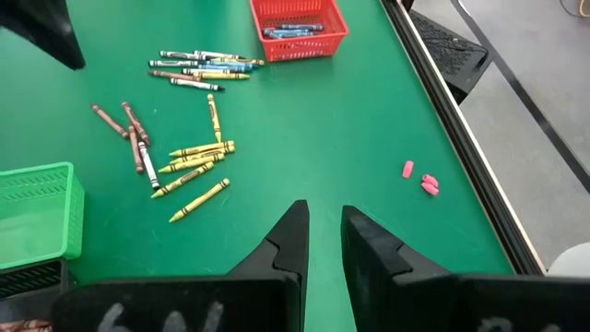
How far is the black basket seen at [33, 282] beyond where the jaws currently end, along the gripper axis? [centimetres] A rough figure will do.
approximately 16cm
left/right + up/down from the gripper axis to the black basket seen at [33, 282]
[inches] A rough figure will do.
12in to the left; 7in down
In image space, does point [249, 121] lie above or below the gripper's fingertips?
above
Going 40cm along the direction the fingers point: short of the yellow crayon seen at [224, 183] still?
no
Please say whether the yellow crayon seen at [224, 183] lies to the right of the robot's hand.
no
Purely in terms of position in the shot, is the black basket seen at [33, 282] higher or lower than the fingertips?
lower
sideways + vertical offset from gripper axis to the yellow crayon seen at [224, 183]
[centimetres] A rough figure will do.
12cm to the left; 12cm down
